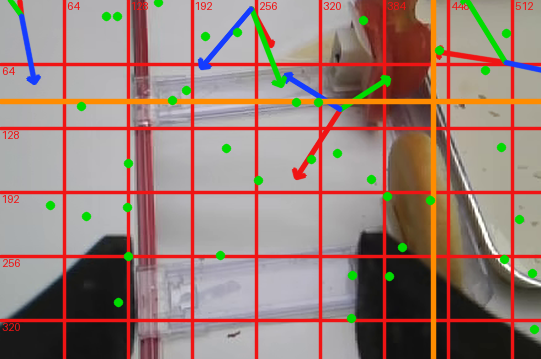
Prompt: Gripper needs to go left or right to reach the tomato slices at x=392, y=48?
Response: Right.

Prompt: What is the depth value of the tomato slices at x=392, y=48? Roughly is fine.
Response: Roughly 37 cm.

